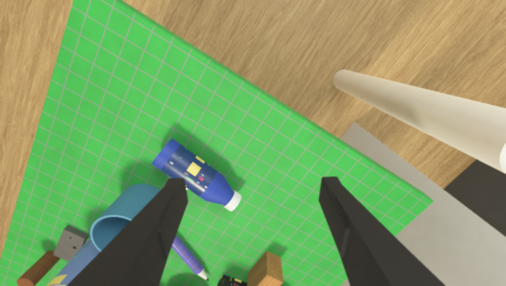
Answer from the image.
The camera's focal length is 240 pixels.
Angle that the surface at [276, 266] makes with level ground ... 90 degrees
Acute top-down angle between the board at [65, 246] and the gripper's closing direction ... 57 degrees
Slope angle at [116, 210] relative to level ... 90 degrees
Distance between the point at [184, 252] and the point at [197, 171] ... 188 millimetres
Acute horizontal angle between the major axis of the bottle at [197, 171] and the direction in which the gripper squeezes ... 41 degrees
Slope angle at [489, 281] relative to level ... 90 degrees
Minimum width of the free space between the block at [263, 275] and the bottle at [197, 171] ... 127 millimetres
